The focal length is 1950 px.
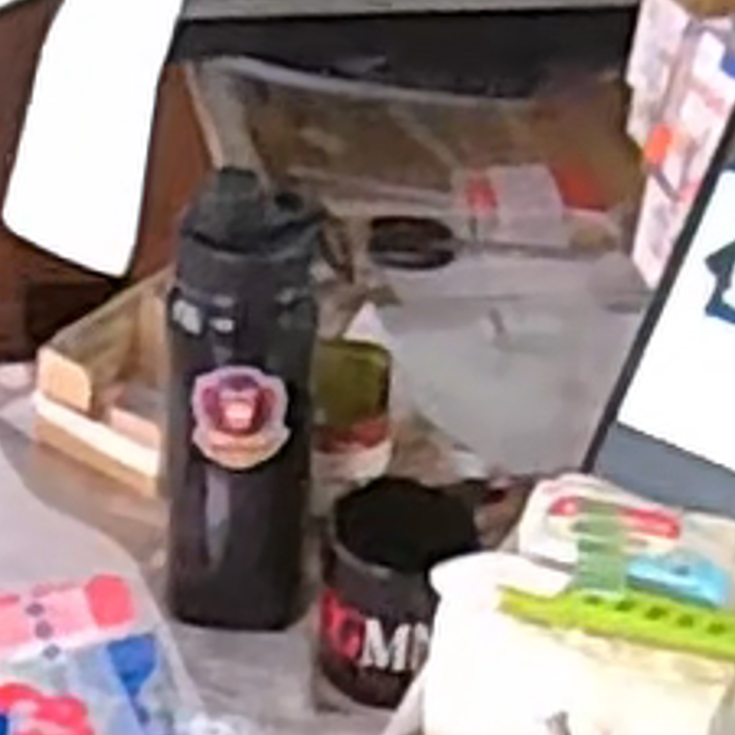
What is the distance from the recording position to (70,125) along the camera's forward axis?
1.233m

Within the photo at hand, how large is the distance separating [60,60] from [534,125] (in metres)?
0.515

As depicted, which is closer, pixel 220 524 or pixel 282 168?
pixel 220 524

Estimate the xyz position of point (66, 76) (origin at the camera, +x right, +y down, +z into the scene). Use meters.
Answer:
(-0.194, -0.187, 1.250)

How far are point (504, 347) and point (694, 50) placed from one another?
0.784ft

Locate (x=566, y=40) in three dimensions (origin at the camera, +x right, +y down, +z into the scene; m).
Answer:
(0.176, -0.289, 1.731)

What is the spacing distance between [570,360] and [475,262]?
0.588ft

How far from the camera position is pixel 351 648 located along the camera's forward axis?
40.11 inches

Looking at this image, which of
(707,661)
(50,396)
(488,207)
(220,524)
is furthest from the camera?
(488,207)

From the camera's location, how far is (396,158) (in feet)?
5.225

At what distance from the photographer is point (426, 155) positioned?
1598 mm

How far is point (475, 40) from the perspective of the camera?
174.0 cm

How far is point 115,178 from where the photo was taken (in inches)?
47.46

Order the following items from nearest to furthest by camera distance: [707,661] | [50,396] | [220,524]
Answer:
[707,661]
[220,524]
[50,396]

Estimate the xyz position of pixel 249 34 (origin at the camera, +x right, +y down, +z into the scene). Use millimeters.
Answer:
(-105, -296, 1727)

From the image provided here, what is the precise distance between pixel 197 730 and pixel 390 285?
0.475 m

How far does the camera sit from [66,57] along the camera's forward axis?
1.245 meters

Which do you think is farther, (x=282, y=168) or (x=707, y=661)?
(x=282, y=168)

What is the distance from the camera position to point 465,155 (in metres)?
1.607

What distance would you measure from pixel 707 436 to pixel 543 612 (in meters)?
0.153

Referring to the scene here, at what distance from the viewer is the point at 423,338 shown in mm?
1329

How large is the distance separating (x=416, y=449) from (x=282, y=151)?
0.461m
